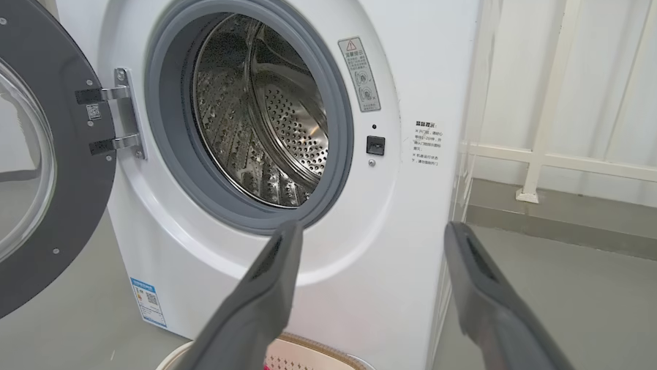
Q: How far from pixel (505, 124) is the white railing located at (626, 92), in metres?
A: 0.387 m
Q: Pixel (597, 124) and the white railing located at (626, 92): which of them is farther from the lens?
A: pixel (597, 124)
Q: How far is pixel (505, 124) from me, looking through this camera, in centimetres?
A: 131.5 cm
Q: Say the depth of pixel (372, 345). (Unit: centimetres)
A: 52.6 cm
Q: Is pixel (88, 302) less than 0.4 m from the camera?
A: nope
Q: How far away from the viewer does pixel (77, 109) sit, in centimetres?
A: 53.2 cm
